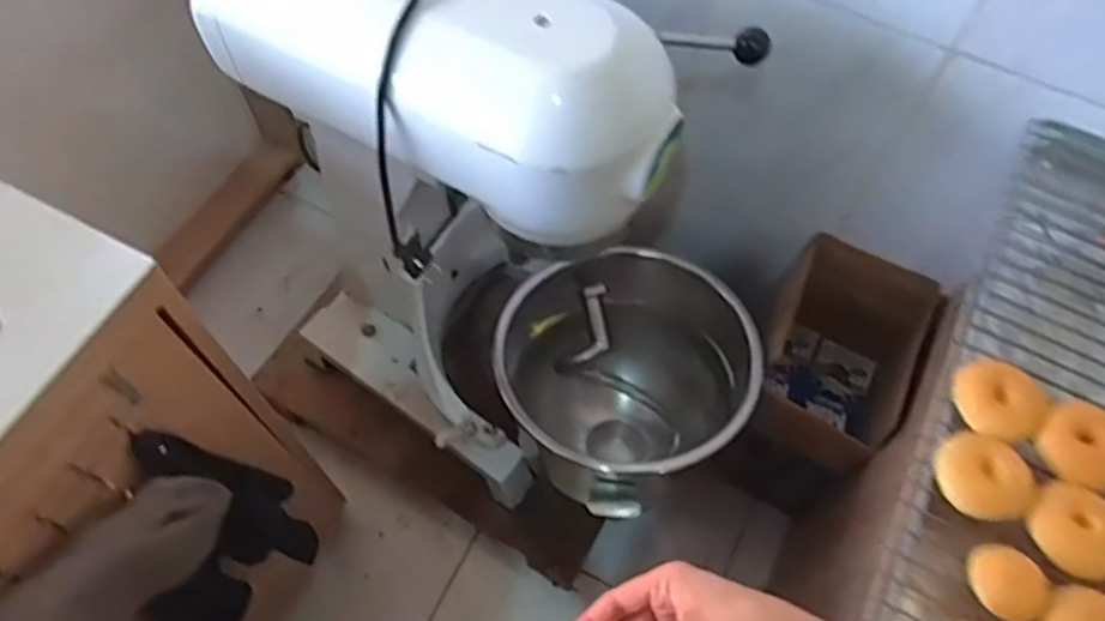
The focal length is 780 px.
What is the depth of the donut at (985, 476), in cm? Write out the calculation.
Edges: (934, 476), (1034, 476)
True size: about 7.8 cm
Apparent size = 1034 - 934 = 100 px
Distance = focal length * true size / apparent size = 780 * 7.8 / 100 = 60.8 cm
